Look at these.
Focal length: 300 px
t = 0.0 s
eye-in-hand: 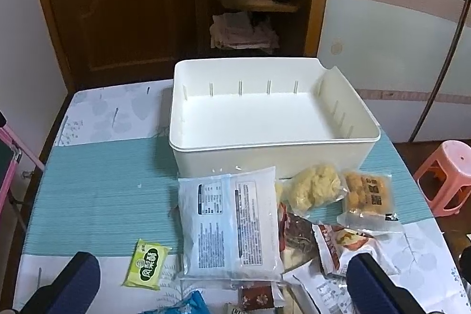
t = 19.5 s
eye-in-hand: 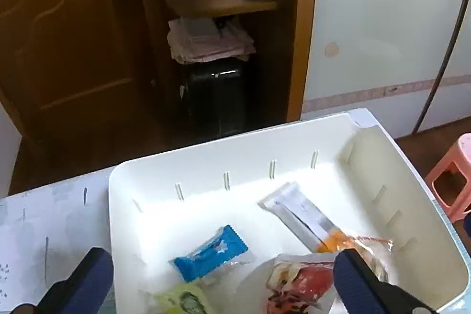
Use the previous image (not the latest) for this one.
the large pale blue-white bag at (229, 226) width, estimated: 4.6 inches
